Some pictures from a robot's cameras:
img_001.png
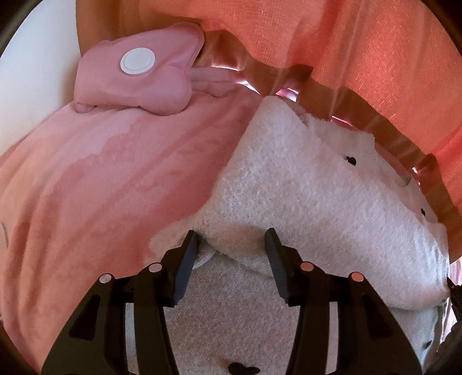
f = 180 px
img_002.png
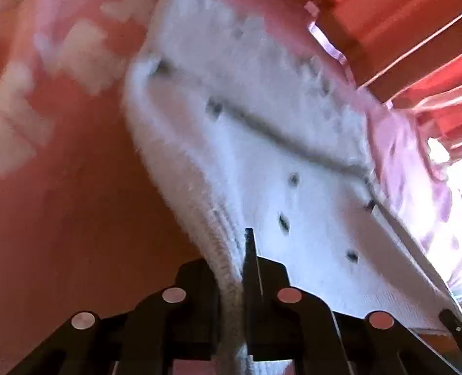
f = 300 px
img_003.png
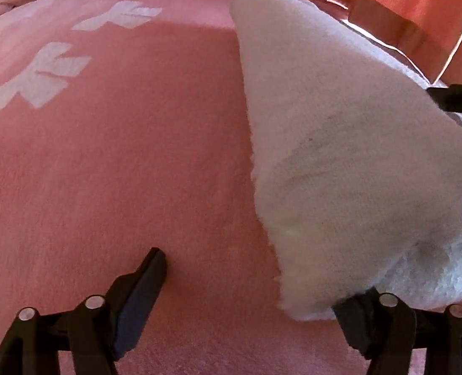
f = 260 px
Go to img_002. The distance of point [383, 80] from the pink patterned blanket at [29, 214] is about 83.9 cm.
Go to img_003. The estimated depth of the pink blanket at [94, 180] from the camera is 13.2 cm.
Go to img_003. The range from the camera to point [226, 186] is 14.4 cm.
